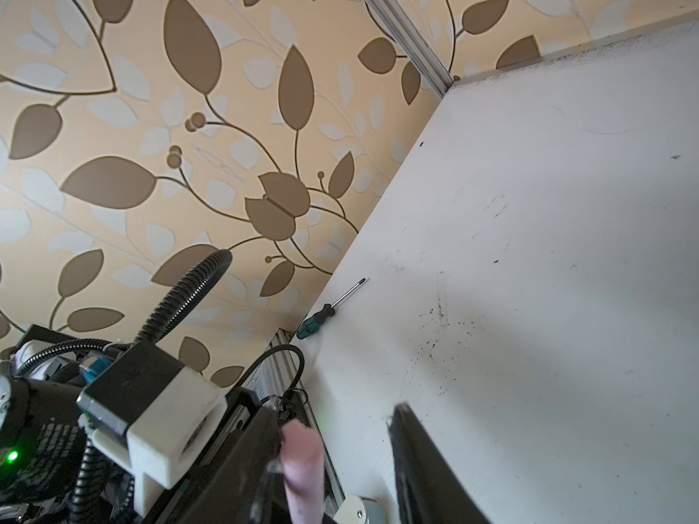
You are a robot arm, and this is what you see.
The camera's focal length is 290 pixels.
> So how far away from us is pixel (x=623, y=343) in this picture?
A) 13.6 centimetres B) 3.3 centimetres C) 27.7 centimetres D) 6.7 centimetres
C)
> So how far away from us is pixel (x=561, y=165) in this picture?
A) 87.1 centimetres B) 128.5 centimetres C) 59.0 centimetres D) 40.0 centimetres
D)
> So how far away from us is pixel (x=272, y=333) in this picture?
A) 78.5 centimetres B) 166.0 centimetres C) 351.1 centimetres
A)
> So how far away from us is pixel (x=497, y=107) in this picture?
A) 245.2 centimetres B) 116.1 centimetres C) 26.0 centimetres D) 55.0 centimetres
D)
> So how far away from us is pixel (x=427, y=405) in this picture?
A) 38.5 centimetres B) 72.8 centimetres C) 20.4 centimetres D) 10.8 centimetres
A)
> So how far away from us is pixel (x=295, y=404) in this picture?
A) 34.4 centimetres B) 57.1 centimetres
B)
